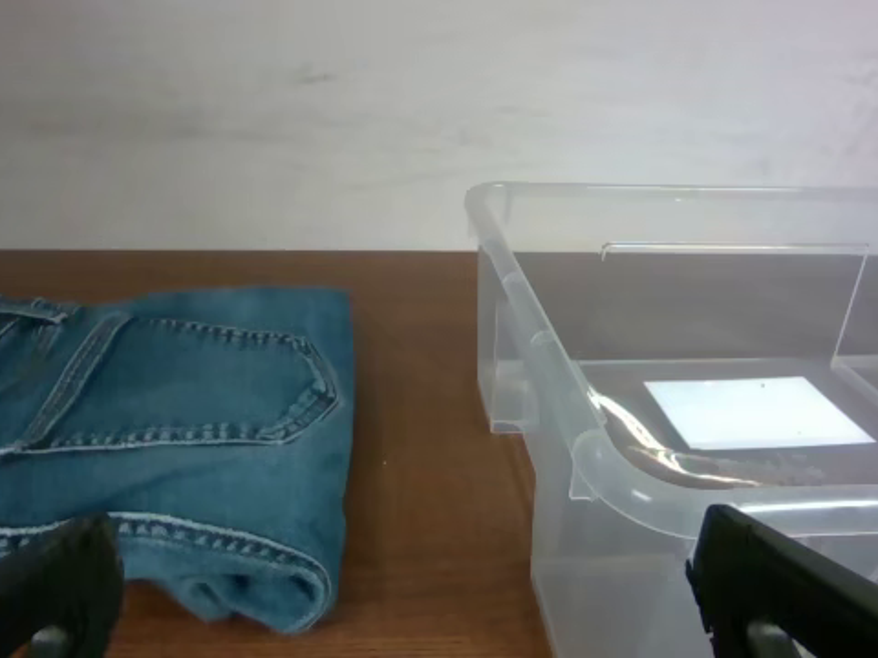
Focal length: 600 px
**Question:** After going 3.7cm forward, am I still short of the container located at column 569, row 412? Yes or no?
**Answer:** Yes.

**Question:** Tell me which way, left or right, the TCP should go for the container located at column 569, row 412.
**Answer:** Right.

